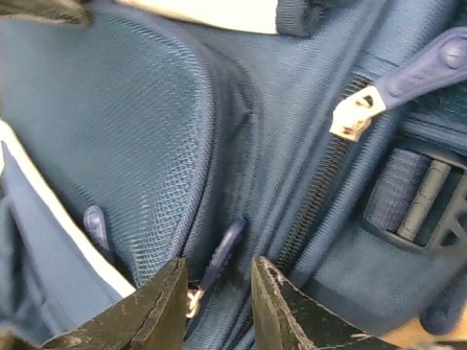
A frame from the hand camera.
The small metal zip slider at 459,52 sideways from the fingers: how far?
right 0.059 metres
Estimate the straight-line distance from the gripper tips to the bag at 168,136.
0.049 metres
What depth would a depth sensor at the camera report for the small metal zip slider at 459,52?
0.098 metres
